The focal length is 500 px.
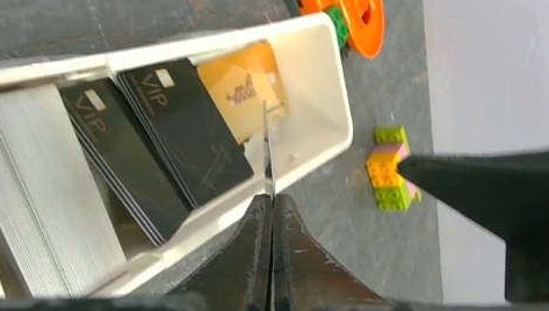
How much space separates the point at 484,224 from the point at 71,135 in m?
0.205

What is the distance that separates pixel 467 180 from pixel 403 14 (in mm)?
461

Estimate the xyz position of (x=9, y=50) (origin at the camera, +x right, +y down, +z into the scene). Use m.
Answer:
(-0.124, -0.049, 0.234)

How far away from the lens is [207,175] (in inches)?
11.17

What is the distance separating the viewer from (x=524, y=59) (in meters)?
0.680

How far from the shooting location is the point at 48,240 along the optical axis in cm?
18.7

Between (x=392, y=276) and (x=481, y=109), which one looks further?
(x=481, y=109)

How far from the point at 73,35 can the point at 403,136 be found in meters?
0.380

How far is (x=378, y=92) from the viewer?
580 mm

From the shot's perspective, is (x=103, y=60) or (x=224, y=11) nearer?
(x=103, y=60)

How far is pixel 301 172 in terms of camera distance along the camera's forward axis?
13.09 inches

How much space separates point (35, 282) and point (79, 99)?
0.292ft

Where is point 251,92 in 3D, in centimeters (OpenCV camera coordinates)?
(-1.6, -4.5, 35.6)

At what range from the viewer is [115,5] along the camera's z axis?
0.928ft

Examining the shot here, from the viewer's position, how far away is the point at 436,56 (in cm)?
74.7

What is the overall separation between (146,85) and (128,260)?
0.101 m

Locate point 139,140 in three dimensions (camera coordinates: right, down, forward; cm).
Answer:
(-7.1, -0.8, 26.5)

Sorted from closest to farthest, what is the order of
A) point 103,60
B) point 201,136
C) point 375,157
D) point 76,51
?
point 103,60 → point 76,51 → point 201,136 → point 375,157

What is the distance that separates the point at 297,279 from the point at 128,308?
0.055m

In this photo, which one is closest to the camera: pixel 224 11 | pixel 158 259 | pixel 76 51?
pixel 158 259

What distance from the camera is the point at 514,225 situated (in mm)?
256

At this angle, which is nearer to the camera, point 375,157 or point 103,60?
point 103,60

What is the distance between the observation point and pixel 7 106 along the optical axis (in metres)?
0.177
